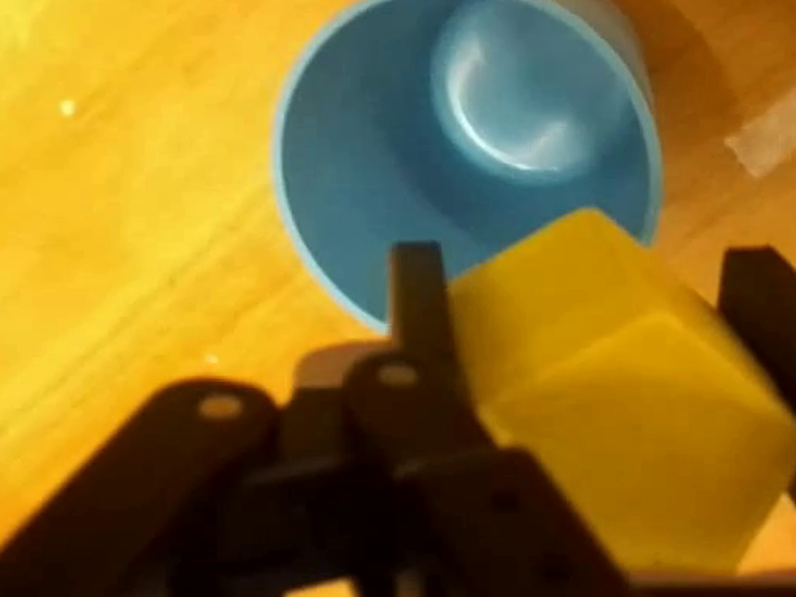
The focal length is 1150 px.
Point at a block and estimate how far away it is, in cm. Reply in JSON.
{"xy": [636, 399], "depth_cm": 13.8}
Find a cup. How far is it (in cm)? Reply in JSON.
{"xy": [394, 133], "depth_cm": 27.4}
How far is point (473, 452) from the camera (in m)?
0.103
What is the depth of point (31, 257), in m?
0.361
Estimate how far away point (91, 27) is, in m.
0.326
